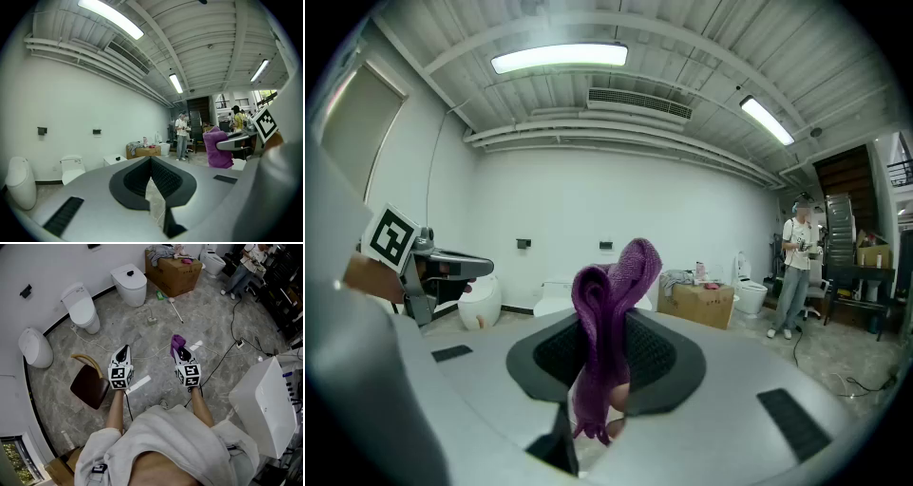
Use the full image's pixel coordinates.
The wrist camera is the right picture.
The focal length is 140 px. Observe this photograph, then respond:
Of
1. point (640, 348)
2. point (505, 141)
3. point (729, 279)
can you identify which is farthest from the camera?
point (729, 279)

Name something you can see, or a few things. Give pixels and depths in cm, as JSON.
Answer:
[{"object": "box", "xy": [697, 305], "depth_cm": 113.3}, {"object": "cloth", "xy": [609, 313], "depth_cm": 9.5}]

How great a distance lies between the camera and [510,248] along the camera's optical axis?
1.68 meters

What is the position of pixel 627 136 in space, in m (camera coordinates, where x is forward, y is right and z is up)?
(1.582, 0.191, 1.284)

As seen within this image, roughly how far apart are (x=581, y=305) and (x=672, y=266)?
2066 mm

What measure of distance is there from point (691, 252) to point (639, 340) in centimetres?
223.2

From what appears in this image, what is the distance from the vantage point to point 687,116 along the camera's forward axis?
122.9 cm

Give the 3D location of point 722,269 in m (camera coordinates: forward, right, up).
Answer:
(1.984, 1.815, -0.525)

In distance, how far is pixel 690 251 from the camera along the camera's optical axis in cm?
196.7

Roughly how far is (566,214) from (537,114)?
1.36 metres

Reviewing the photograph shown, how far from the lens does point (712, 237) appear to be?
2.02 m

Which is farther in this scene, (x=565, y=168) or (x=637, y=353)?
(x=565, y=168)

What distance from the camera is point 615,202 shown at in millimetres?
1855

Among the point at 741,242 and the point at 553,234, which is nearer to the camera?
the point at 553,234

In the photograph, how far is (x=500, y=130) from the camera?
1.29 m

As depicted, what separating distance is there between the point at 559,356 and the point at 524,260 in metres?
2.00

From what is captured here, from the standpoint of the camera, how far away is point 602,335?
0.306ft

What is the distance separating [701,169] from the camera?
2056 mm
